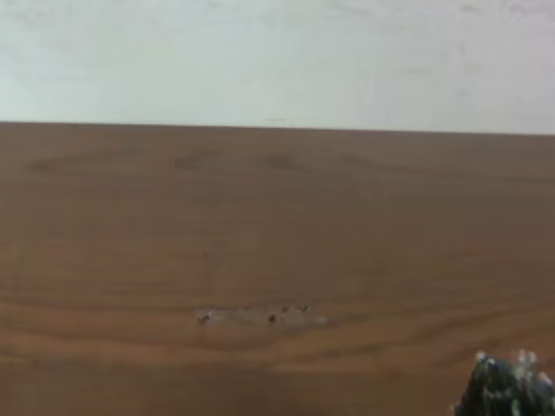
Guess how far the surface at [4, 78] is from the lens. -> 550 mm
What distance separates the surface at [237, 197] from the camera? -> 489 mm
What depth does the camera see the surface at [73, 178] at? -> 485 mm
